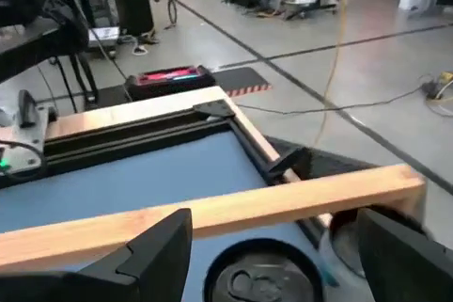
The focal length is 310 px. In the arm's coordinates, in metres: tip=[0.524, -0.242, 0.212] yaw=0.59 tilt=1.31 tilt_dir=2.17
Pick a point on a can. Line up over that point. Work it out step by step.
Can: at (265, 297)
Going straight down, the gripper lands at: (273, 290)
Gap right in the picture ≈ -0.004 m
Gap up in the picture ≈ -0.004 m
Picture right, in the arm's axes = (cos(yaw), sin(yaw)) = (cos(0.59), sin(0.59)) = (0.831, 0.556)
Picture up, in the arm's axes = (-sin(yaw), cos(yaw)) = (-0.556, 0.831)
Move = gap right * picture right + gap up * picture up = -0.004 * (0.831, 0.556) + (-0.004) * (-0.556, 0.831) = (-0.001, -0.006) m
New position = tip + move = (0.524, -0.242) + (-0.001, -0.006) = (0.523, -0.248) m
Distance to move = sqrt((-0.001)^2 + (-0.006)^2) = 0.006 m
Lined up before moving (within 0.02 m)? 0.006 < 0.02, so yes
